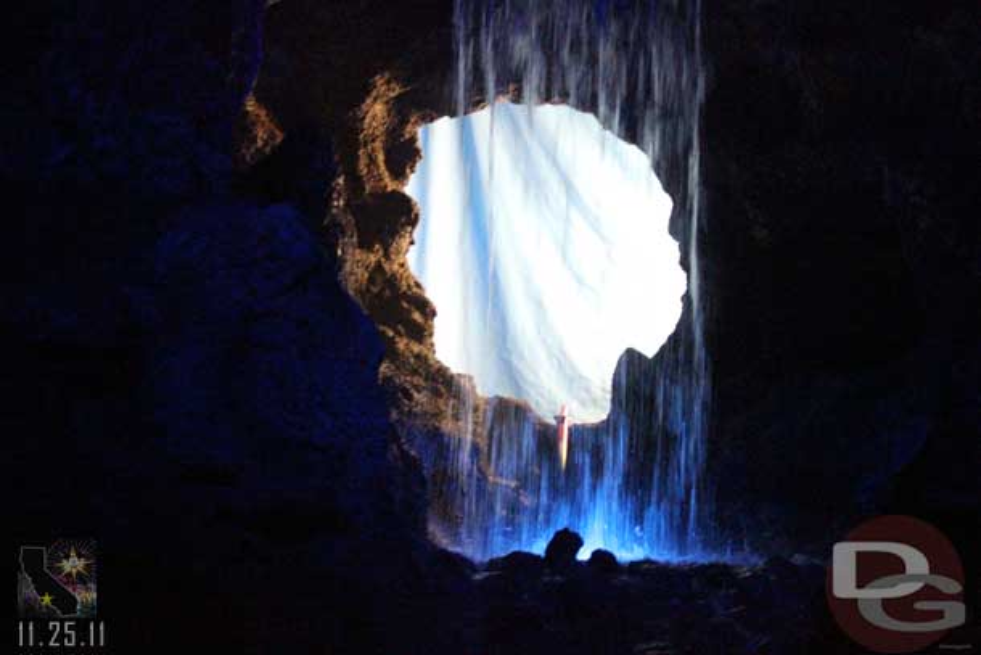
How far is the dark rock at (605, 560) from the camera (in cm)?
646.9
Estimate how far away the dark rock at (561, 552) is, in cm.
639.5
